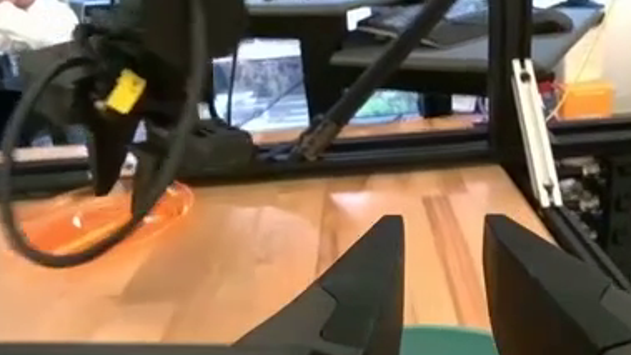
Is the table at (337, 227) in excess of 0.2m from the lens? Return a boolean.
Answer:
true
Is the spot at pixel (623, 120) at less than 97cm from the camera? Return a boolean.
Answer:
true
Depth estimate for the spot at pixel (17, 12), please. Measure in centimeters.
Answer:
I'd estimate 229.9cm.
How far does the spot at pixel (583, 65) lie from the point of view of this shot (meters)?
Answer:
About 2.514m.
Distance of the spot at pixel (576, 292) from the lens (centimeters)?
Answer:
Estimated at 6.9cm.
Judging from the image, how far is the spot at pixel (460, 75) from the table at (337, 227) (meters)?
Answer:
Roughly 0.387m in a straight line.
